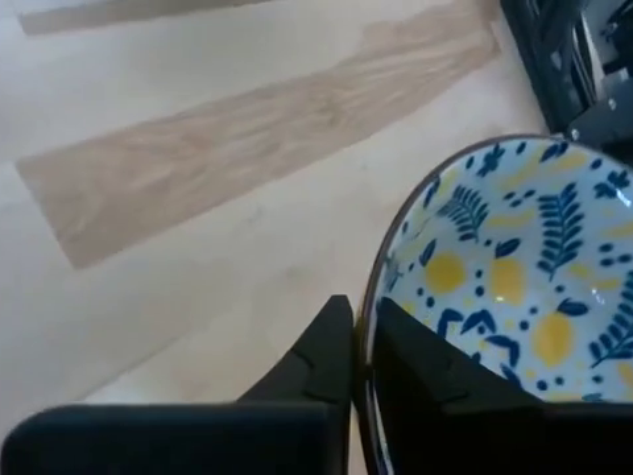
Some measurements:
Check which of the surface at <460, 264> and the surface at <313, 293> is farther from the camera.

surface at <313, 293>

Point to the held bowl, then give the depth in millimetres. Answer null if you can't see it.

<529, 264>, 147 mm

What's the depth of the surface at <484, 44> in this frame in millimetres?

359

